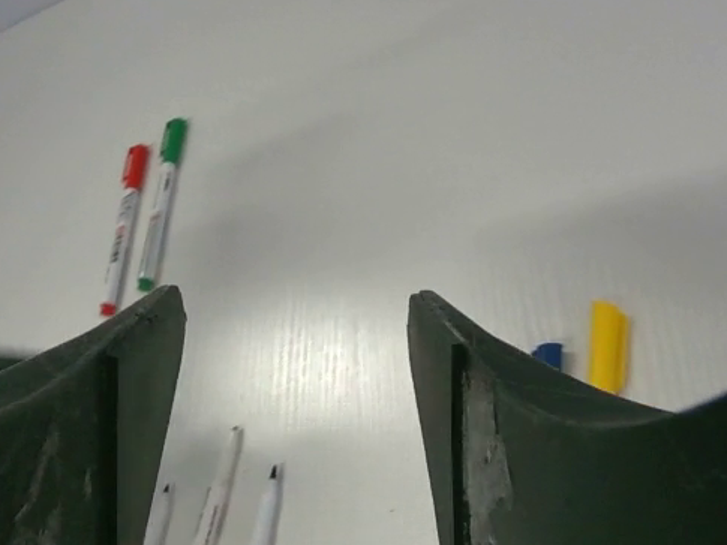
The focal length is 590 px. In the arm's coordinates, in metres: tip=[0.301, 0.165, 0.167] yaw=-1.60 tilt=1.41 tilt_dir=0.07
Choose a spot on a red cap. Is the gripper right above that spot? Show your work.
Red cap: pixel (135, 166)
Spot straight below the gripper: (482, 410)
Offset right in the picture ≈ -0.240 m
Offset up in the picture ≈ 0.204 m
Picture right, in the arm's axes = (cos(yaw), sin(yaw)) = (cos(-1.60), sin(-1.60)) = (-0.029, -1.000)
Picture up, in the arm's axes = (-sin(yaw), cos(yaw)) = (1.000, -0.029)
Move = offset right * picture right + offset up * picture up = -0.240 * (-0.029, -1.000) + 0.204 * (1.000, -0.029) = (0.211, 0.234) m
Target = tip + move = (0.301, 0.165) + (0.211, 0.234) = (0.512, 0.399) m
Length of the move = sqrt(0.211^2 + 0.234^2) = 0.315 m
Lined up (within 0.02 m)? 0.315 >= 0.02, so no
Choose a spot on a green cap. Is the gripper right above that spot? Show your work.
Green cap: pixel (176, 131)
Spot straight below the gripper: (482, 410)
Offset right in the picture ≈ -0.203 m
Offset up in the picture ≈ 0.225 m
Picture right, in the arm's axes = (cos(yaw), sin(yaw)) = (cos(-1.60), sin(-1.60)) = (-0.029, -1.000)
Picture up, in the arm's axes = (-sin(yaw), cos(yaw)) = (1.000, -0.029)
Move = offset right * picture right + offset up * picture up = -0.203 * (-0.029, -1.000) + 0.225 * (1.000, -0.029) = (0.231, 0.196) m
Target = tip + move = (0.301, 0.165) + (0.231, 0.196) = (0.532, 0.361) m
Length of the move = sqrt(0.231^2 + 0.196^2) = 0.303 m
Lined up (within 0.02 m)? 0.303 >= 0.02, so no
